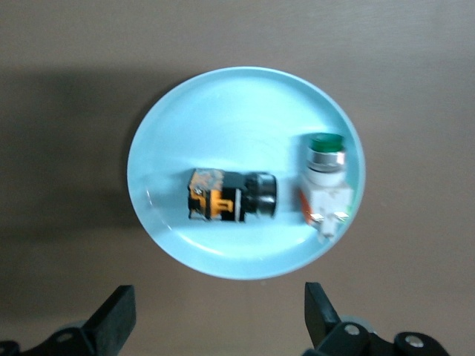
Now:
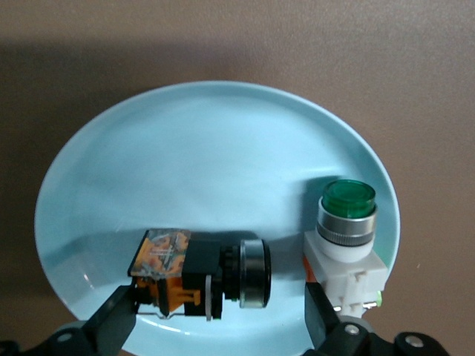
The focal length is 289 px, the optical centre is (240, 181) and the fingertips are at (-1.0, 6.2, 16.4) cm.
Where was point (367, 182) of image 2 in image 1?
[340, 134]
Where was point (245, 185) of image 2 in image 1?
[260, 139]
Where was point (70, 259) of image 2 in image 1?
[142, 187]
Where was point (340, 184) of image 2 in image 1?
[322, 134]
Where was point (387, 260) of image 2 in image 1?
[354, 186]
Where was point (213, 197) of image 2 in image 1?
[239, 147]
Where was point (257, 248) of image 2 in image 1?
[269, 179]
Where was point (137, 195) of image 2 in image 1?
[189, 145]
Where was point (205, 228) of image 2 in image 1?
[233, 168]
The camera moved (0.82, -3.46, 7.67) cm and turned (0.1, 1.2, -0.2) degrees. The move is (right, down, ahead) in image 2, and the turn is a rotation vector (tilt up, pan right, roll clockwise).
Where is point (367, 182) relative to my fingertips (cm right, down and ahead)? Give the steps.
In image 1: (340, 134)
Lens distortion: small
Corrected for the turn = (340, 134) rotated by (-0.1, -1.2, 0.2) degrees = (333, 135)
Parallax in y = 135 − 182 = -47 px
Pixels from centre = 135 − 181 = -46 px
Depth = (focal length × move down − pixels from centre × move ahead) ÷ parallax = (289 × (-3.46) − (-46) × 7.67) ÷ (-47) = (-999.94 − (-352.82)) ÷ (-47) = -647.12 ÷ (-47) = 13.8 cm
Right of the camera = (x − centre x) × depth ÷ focal length = (367 − 240) × 13.8 ÷ 289 = 6.1 cm
Down from the camera = (y − centre y) × depth ÷ focal length = (182 − 181) × 13.8 ÷ 289 = 0.0 cm
From the fingertips = (right, down, depth) − fingertips = (6.1, 0.0, 13.8) − (-1.0, 6.2, 16.4) = (7.1, -6.2, -2.6) cm
If I closed now, would that point be between the fingertips? no
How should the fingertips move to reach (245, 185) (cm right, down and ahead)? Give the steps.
In image 1: (260, 139)
Lens distortion: small
Corrected for the turn = (260, 139) rotated by (-0.1, -1.2, 0.2) degrees = (254, 140)
Parallax in y = 140 − 185 = -45 px
Pixels from centre = 140 − 181 = -41 px
Depth = (focal length × move down − pixels from centre × move ahead) ÷ parallax = (289 × (-3.46) − (-41) × 7.67) ÷ (-45) = (-999.94 − (-314.47)) ÷ (-45) = -685.47 ÷ (-45) = 15.2 cm
Right of the camera = (x − centre x) × depth ÷ focal length = (245 − 240) × 15.2 ÷ 289 = 0.3 cm
Down from the camera = (y − centre y) × depth ÷ focal length = (185 − 181) × 15.2 ÷ 289 = 0.2 cm
From the fingertips = (right, down, depth) − fingertips = (0.3, 0.2, 15.2) − (-1.0, 6.2, 16.4) = (1.3, -6.0, -1.2) cm
If I closed now, would that point be between the fingertips? no
